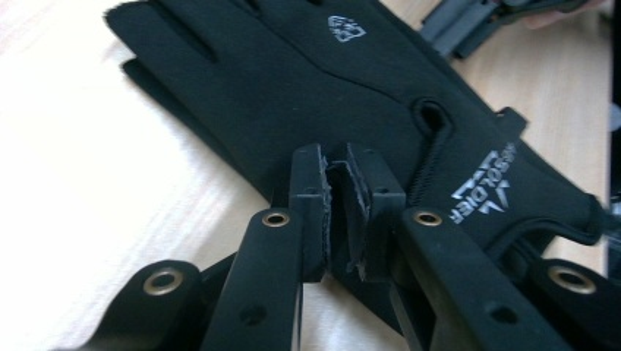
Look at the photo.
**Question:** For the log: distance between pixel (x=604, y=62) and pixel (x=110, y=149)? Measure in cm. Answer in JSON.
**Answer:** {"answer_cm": 30.8}

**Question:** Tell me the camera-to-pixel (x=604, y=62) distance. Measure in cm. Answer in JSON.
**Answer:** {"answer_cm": 22.3}

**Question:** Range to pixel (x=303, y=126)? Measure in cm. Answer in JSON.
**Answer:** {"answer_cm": 10.6}

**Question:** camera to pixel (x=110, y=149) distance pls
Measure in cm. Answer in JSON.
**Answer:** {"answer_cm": 11.4}

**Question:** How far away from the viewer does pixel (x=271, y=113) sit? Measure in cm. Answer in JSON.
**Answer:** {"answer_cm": 10.7}

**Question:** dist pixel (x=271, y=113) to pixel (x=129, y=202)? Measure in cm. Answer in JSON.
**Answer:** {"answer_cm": 5.8}

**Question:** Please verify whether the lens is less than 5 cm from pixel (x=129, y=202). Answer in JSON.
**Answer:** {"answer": false}

